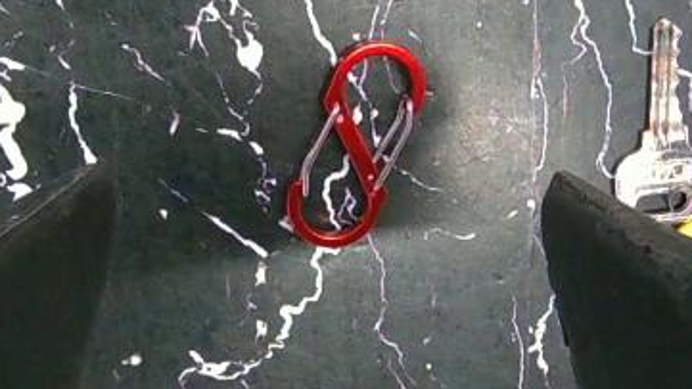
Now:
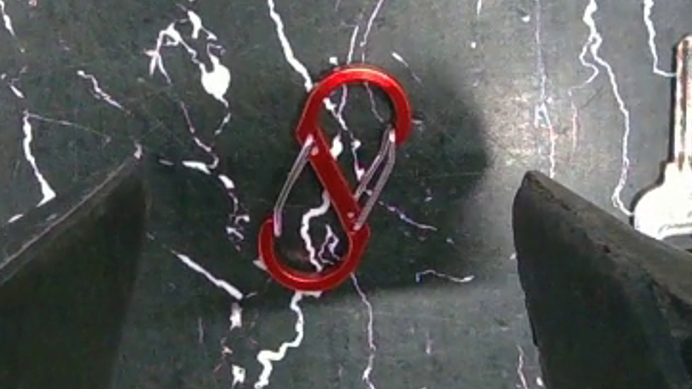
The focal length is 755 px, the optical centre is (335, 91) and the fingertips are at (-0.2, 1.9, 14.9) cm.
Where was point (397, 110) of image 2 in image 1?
[414, 82]
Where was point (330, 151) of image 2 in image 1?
[353, 119]
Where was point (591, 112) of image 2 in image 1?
[579, 85]
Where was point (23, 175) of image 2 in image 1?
[68, 142]
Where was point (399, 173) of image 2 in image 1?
[413, 140]
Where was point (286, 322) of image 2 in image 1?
[307, 278]
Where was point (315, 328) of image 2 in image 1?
[332, 284]
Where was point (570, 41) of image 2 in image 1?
[562, 22]
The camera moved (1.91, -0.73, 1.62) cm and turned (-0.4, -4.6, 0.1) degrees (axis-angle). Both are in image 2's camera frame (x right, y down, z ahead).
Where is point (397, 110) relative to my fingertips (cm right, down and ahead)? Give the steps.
In image 1: (414, 82)
Lens distortion: small
With the camera's turn undone = (414, 82) rotated by (0.4, 4.6, -0.1) degrees = (476, 76)
Shift in x = 476 − 397 = 79 px
Pixels from centre = 476 − 335 = 141 px
Depth = (focal length × move right − pixels from centre × move ahead) / shift = (755 × 1.91 − 141 × 1.62) / 79 = (1442.05 − 228.42) / 79 = 1213.63 / 79 = 15.4 cm
Right of the camera = (x − centre x) × depth / focal length = (397 − 335) × 15.4 / 755 = 1.3 cm
Down from the camera = (y − centre y) × depth / focal length = (110 − 91) × 15.4 / 755 = 0.4 cm
Offset = (right, down, depth) − fingertips = (1.3, 0.4, 15.4) − (-0.2, 1.9, 14.9) = (1.5, -1.5, 0.5) cm
Would the fingertips close on that exact spot? maybe
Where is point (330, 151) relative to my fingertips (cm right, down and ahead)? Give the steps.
In image 1: (353, 119)
Lens distortion: small
With the camera's turn undone = (353, 119) rotated by (0.4, 4.6, -0.1) degrees = (414, 114)
Shift in x = 414 − 330 = 84 px
Pixels from centre = 414 − 335 = 79 px
Depth = (focal length × move right − pixels from centre × move ahead) / shift = (755 × 1.91 − 79 × 1.62) / 84 = (1442.05 − 127.98) / 84 = 1314.07 / 84 = 15.6 cm
Right of the camera = (x − centre x) × depth / focal length = (330 − 335) × 15.6 / 755 = -0.1 cm
Down from the camera = (y − centre y) × depth / focal length = (151 − 91) × 15.6 / 755 = 1.2 cm
Offset = (right, down, depth) − fingertips = (-0.1, 1.2, 15.6) − (-0.2, 1.9, 14.9) = (0.1, -0.7, 0.7) cm
Would the fingertips close on that exact spot? maybe
